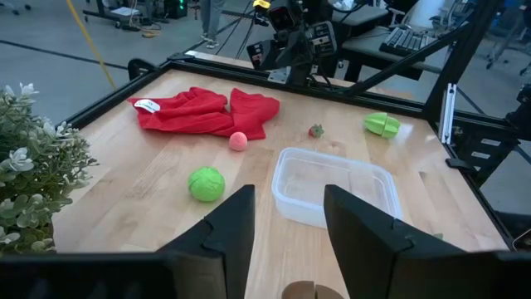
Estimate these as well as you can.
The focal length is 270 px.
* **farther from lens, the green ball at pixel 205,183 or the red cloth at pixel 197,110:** The red cloth.
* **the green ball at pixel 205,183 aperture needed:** 4.9 cm.
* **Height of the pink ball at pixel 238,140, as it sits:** 2.5 cm.
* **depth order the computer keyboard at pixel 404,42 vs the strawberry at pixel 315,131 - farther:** The computer keyboard.
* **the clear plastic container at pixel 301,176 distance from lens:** 45.9 cm.
